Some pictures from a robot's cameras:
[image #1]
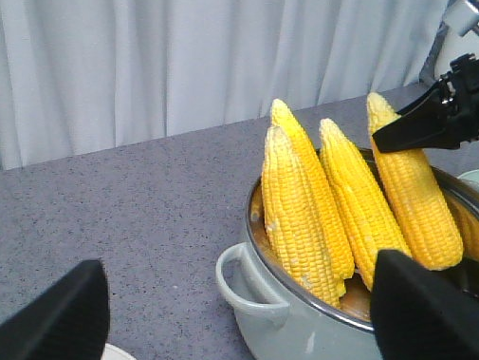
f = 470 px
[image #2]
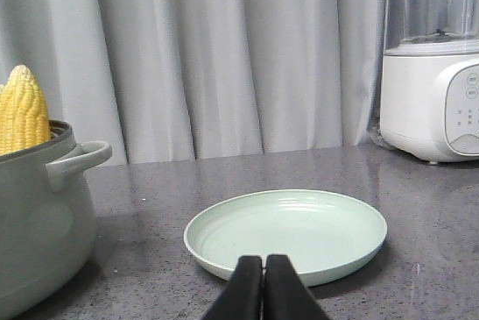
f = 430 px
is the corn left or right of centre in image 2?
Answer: left
